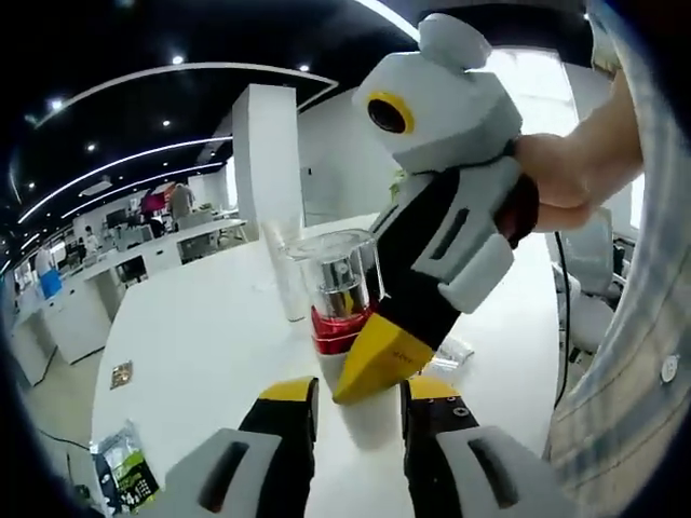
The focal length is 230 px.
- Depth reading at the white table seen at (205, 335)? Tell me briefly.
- Somewhere near 335 mm.
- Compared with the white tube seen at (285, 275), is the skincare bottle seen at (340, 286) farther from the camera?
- no
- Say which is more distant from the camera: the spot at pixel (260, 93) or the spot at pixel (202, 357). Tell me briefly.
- Probably the spot at pixel (260, 93).
